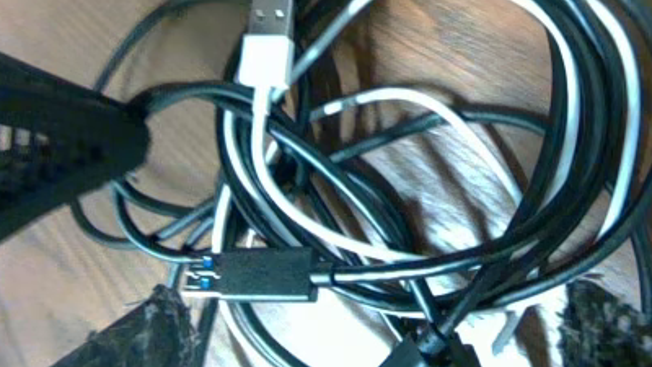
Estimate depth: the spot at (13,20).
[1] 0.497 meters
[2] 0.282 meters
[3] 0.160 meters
2
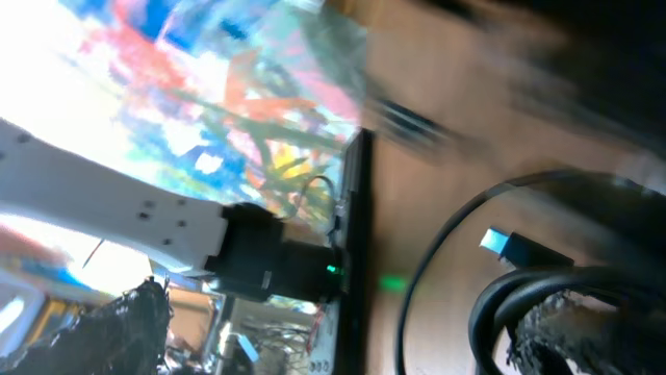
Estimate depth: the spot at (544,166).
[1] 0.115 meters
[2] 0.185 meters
2
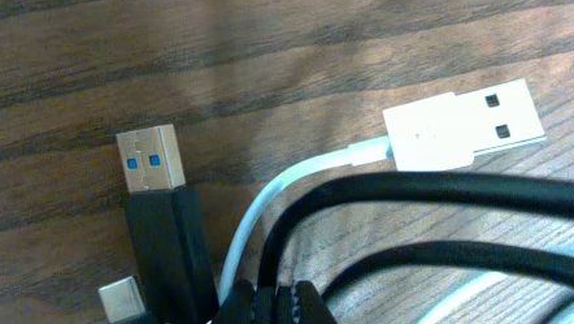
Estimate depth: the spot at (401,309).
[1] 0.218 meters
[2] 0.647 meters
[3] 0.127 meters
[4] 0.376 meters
3
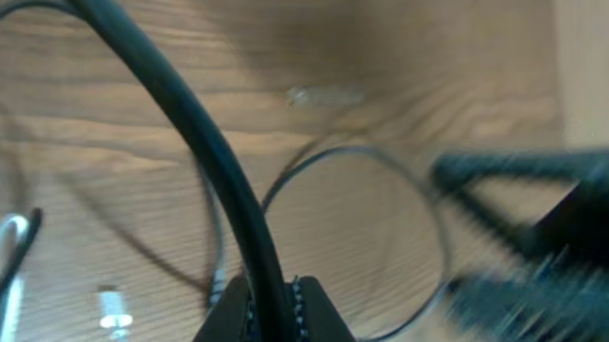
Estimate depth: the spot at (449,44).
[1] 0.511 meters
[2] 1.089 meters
1
